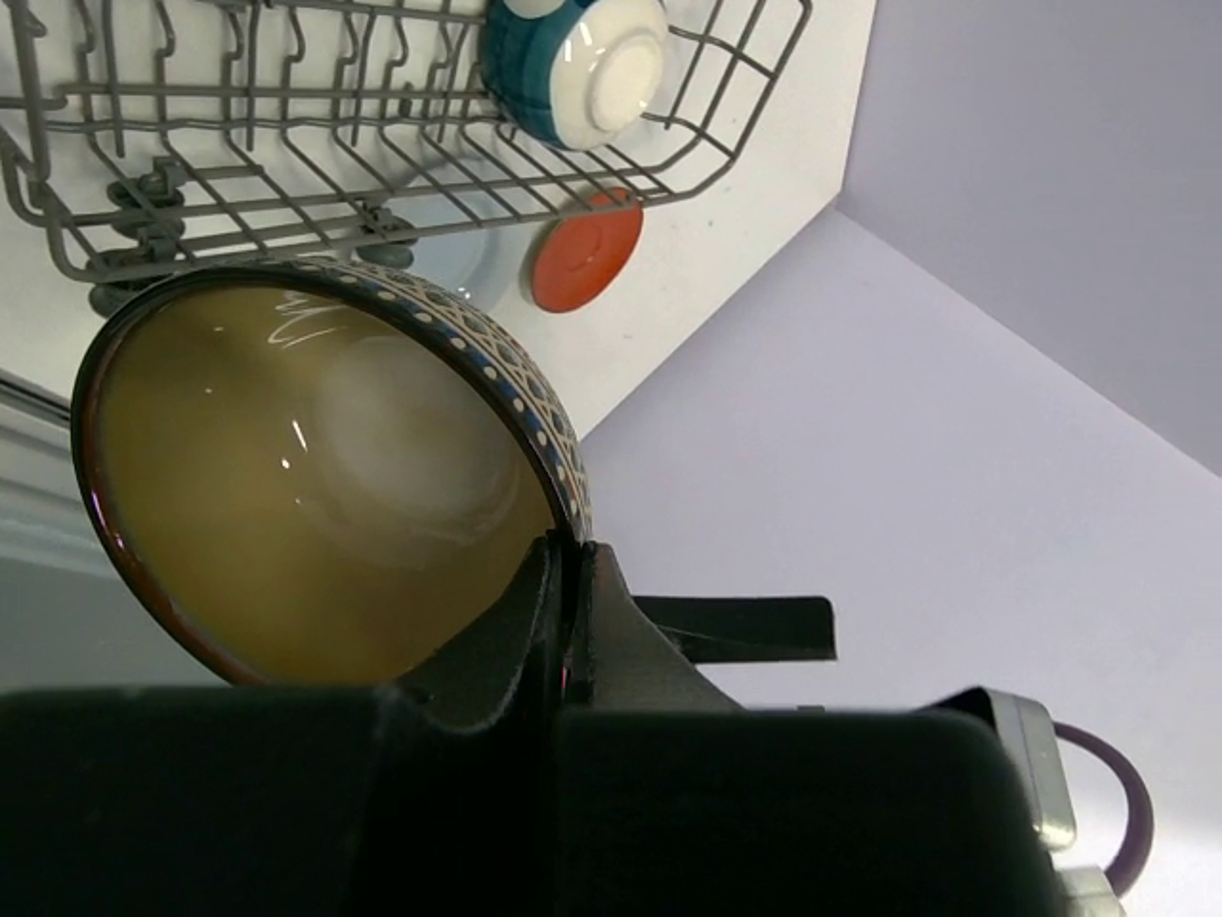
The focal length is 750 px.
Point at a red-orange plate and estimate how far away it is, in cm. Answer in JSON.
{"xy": [587, 249], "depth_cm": 63.3}
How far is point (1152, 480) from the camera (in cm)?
84.1
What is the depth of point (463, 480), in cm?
17.7
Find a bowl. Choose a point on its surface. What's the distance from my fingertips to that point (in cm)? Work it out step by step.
Where the fingertips would meet: pixel (578, 552), depth ≈ 14.9 cm
Bowl: pixel (575, 67), depth ≈ 40.0 cm
Ahead = object depth - fingertip depth = 40.0 - 14.9 = 25.1 cm
Right of the fingertips ≈ -1.2 cm
Down from the fingertips ≈ -23.1 cm
Total distance = √(ahead² + right² + down²) = √(25.1² + (-1.2)² + (-23.1)²) = 34.1 cm
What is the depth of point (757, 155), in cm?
74.7
